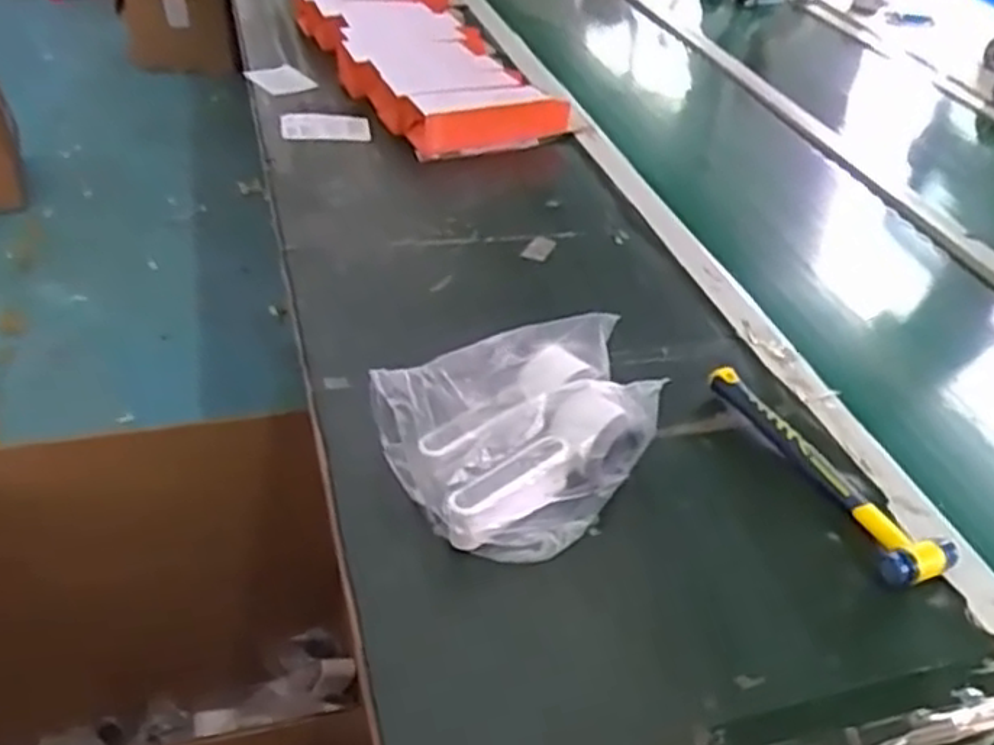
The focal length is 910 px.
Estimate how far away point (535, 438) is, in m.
0.631
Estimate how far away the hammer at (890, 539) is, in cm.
71.5
